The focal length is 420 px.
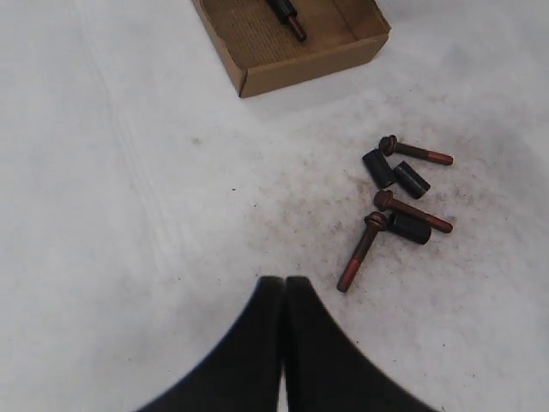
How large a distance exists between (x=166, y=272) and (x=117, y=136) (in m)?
0.121

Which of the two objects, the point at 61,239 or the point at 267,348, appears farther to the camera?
the point at 61,239

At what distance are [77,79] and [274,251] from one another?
0.721ft

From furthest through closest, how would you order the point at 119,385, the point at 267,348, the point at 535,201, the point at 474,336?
the point at 535,201 → the point at 474,336 → the point at 119,385 → the point at 267,348

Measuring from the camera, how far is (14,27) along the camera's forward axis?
1.197 feet

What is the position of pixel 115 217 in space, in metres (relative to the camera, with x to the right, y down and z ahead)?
(-0.122, 0.023, 0.324)

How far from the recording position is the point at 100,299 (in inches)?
11.81

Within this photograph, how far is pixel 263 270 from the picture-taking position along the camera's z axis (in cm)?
33.3

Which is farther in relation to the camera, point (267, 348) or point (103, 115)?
point (103, 115)

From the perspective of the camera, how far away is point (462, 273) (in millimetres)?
372

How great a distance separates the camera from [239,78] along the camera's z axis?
14.43 inches

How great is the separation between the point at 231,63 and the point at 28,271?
0.744 ft

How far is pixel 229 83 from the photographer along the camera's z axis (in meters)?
0.392

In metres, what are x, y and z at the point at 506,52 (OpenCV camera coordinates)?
(0.265, -0.154, 0.490)

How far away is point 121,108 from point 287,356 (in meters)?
0.311

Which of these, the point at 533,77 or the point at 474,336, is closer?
the point at 474,336

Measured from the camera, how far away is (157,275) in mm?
314

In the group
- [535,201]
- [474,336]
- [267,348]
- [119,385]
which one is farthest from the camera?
[535,201]

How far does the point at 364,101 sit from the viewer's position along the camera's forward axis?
0.420m

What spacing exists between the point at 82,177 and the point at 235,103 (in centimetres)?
14.3

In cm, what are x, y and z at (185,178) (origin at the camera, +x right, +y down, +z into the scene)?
(-7.4, -0.7, 34.8)

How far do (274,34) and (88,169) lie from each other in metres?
0.219

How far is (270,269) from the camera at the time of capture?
0.335m
